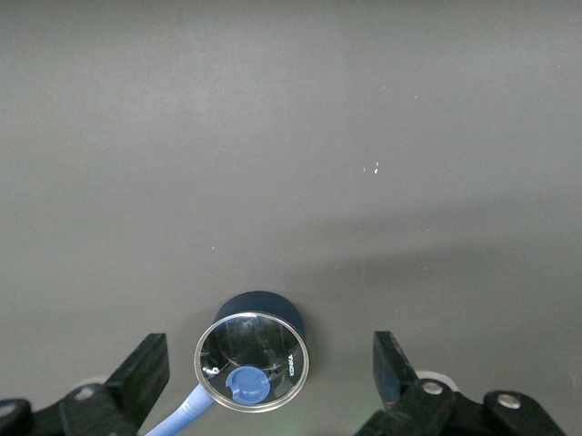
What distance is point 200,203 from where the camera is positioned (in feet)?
1.827

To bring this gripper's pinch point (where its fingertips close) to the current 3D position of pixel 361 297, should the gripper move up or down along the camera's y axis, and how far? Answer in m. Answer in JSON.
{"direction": "down", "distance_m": 0.065}

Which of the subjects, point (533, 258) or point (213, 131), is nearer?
point (213, 131)

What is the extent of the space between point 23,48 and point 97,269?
13.57 inches

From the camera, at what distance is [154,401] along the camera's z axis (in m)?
0.133

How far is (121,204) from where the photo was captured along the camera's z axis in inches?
21.96

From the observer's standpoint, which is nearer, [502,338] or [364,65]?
[364,65]

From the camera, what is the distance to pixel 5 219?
564mm

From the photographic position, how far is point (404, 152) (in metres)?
0.537

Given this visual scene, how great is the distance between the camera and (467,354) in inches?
24.28

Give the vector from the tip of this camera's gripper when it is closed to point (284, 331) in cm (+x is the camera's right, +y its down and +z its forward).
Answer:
(-0.5, 10.6, 37.2)

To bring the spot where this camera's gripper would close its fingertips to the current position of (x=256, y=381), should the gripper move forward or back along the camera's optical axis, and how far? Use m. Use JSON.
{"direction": "forward", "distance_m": 0.324}

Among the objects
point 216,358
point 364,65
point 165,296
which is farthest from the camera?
point 165,296

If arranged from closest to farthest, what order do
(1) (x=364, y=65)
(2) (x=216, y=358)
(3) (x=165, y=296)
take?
(1) (x=364, y=65) < (2) (x=216, y=358) < (3) (x=165, y=296)

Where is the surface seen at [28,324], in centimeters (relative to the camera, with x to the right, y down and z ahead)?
(-46.1, 17.9, 60.7)

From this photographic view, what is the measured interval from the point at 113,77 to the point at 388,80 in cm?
40.5

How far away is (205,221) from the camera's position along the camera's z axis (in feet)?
1.849

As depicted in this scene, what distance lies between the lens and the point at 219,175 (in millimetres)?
547

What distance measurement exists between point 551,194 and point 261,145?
46.2 cm

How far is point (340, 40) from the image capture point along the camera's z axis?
0.501m

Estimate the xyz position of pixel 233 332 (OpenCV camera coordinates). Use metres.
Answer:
(-0.091, 0.167, 0.529)

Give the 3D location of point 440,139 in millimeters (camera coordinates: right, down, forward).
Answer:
(222, -125, 532)

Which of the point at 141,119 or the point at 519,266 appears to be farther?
the point at 519,266

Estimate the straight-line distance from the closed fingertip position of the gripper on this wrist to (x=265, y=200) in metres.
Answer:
0.404

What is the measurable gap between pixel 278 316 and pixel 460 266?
12.23 inches

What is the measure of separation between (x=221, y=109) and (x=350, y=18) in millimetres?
225

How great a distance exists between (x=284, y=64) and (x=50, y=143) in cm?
37.7
